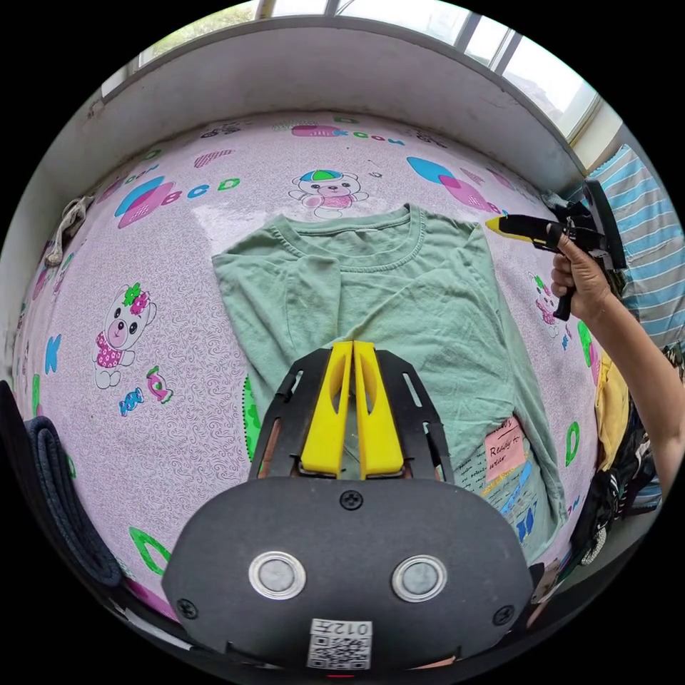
How far off is point (320, 232) from whoever took this picture? A rough figure will do.
222mm
How far does the light green cotton short-sleeve shirt at (399, 300) lie from the point of view of this shot? A rough figure will do.
209mm
Give me the range from the camera to point (450, 368). A rough figure will do.
201mm
Work out how far the pink cartoon-printed bed sheet at (178, 343) is from the camera's viewpoint. A rough figure will do.
168mm
how far away is point (289, 349) from the camera in this shot
A rough figure will do.
170mm
Estimate how far from the lens point (424, 202) is. A rough figure will do.
285mm
